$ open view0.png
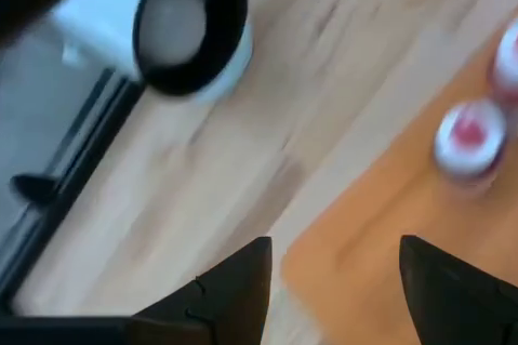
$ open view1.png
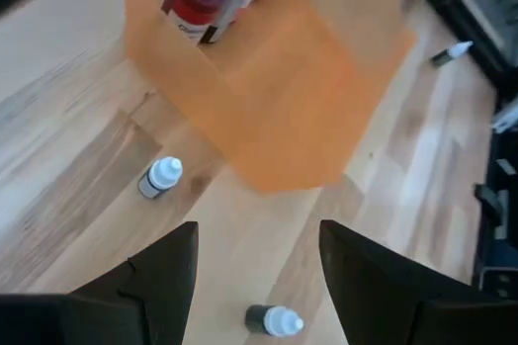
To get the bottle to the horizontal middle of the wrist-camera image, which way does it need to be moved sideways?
Right.
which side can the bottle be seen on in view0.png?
Right.
